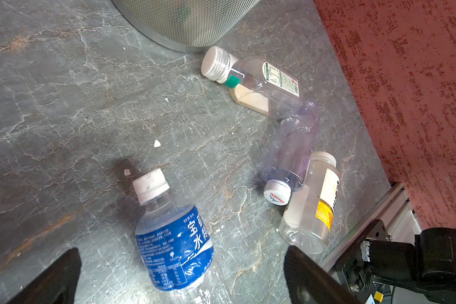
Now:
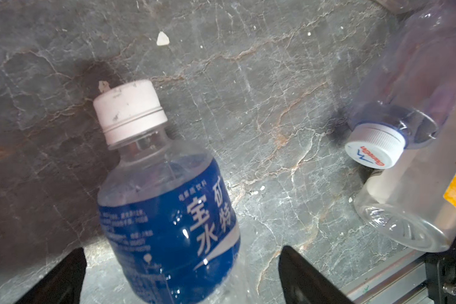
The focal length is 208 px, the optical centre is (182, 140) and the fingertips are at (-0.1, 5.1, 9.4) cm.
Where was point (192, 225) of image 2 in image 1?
[190, 234]
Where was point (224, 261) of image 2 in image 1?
[207, 254]
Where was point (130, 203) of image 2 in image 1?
[161, 227]
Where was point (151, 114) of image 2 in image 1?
[163, 184]
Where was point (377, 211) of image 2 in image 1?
[292, 233]
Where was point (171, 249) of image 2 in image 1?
[183, 247]
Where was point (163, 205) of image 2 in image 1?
[177, 225]
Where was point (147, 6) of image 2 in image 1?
[148, 128]
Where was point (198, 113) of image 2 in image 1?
[179, 182]
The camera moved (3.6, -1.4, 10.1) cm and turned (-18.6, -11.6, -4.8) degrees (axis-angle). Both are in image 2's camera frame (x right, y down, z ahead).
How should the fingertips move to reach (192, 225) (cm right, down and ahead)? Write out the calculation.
Match in image 1: (190, 234)
Lens distortion: small, but non-square pixels can throw off triangulation
Depth by eye ≈ 8.1 cm
Right of the camera ≈ 0.4 cm
Down from the camera ≈ 3.1 cm
From the fingertips = (right, down, depth) - fingertips = (0.4, 3.1, 8.1) - (-0.1, 5.1, 9.4) = (0.5, -2.0, -1.3) cm
Between the fingers? no
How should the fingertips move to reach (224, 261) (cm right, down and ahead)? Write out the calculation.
Match in image 1: (207, 254)
Lens distortion: small
Without the rotation = (207, 254) rotated by (18.6, 11.6, 4.8) degrees = (240, 183)
Parallax in y = 183 - 261 = -78 px
Pixels from centre = 183 - 140 = 43 px
Depth = (focal length · move down - pixels from centre · move ahead) / parallax = (208 · (-1.4) - 43 · 10.1) / (-78) = (-291.2 - 434.3) / (-78) = -725.5 / (-78) = 9.3 cm
Right of the camera ≈ 1.9 cm
Down from the camera ≈ 5.1 cm
From the fingertips = (right, down, depth) - fingertips = (1.9, 5.1, 9.3) - (-0.1, 5.1, 9.4) = (2.0, 0.0, -0.1) cm
Between the fingers? yes
